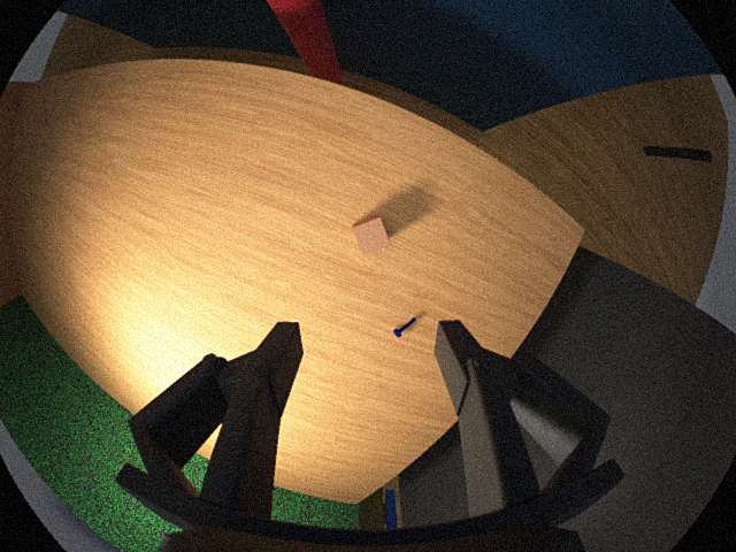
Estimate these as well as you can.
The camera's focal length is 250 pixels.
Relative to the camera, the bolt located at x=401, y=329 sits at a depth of 359 millimetres.
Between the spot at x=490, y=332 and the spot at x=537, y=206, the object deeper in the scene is the spot at x=490, y=332.
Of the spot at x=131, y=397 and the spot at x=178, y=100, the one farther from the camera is the spot at x=131, y=397.
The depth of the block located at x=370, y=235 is 286 millimetres.
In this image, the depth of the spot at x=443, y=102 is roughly 840 millimetres.
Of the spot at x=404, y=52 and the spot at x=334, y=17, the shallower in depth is the spot at x=334, y=17.
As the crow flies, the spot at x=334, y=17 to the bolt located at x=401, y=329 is 846 millimetres.
